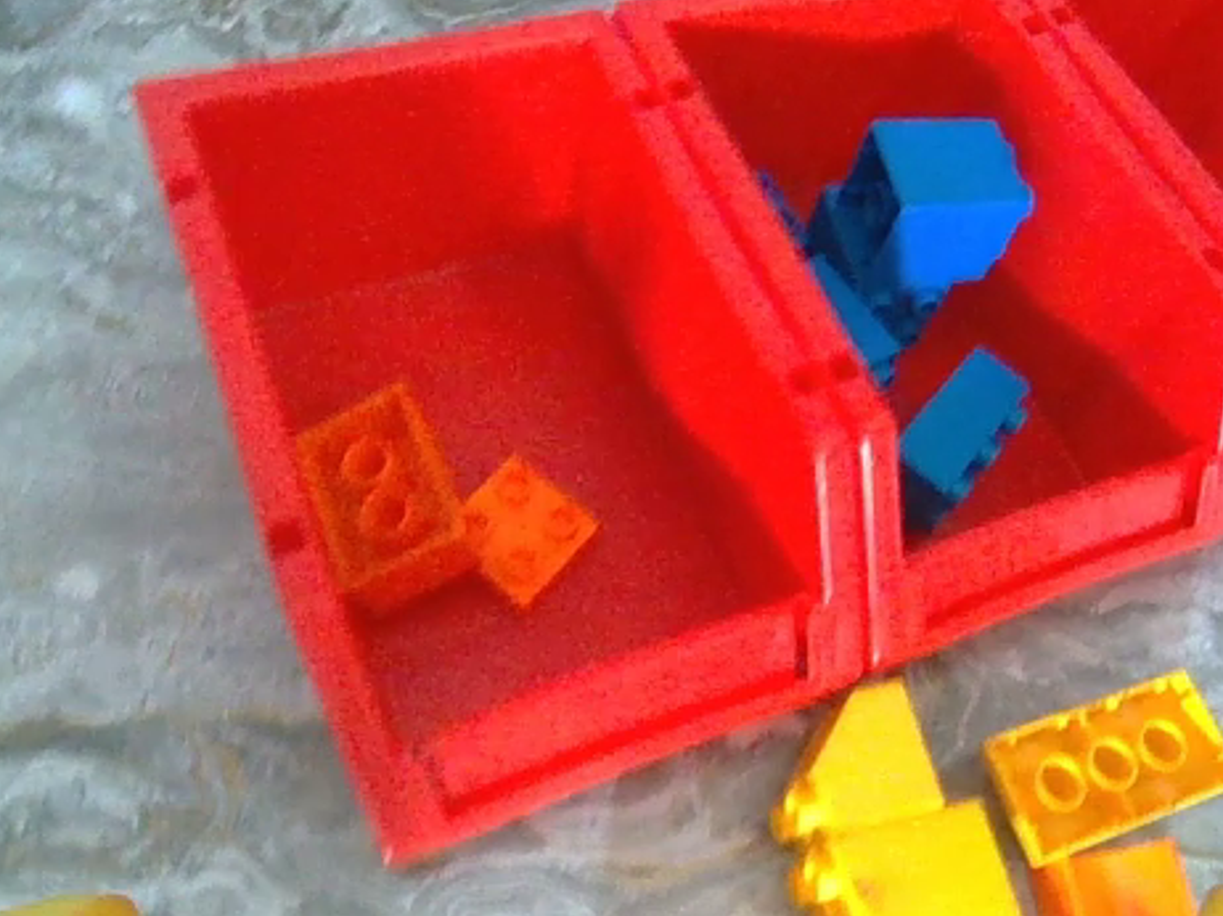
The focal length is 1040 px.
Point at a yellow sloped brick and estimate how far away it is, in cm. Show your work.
Position in the image: (866, 761)
Edges: (834, 715), (863, 828)
Apparent span = √((863 - 834)² + (828 - 715)²) = 117 px
Real span ≈ 2.7 cm
Depth = focal length · real span / apparent span = 1040 · 2.7 / 117 = 24.0 cm
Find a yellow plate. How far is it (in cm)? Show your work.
Position in the image: (1115, 766)
Edges: (1092, 705), (1136, 827)
Apparent span = √((1136 - 1092)² + (827 - 705)²) = 130 px
Real span ≈ 3.2 cm
Depth = focal length · real span / apparent span = 1040 · 3.2 / 130 = 25.6 cm
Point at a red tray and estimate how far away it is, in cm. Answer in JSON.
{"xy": [583, 753], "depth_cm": 23.2}
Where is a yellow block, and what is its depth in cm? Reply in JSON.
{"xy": [917, 893], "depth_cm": 23.2}
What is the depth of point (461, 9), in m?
0.37
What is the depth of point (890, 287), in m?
0.30
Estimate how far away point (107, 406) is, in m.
0.29
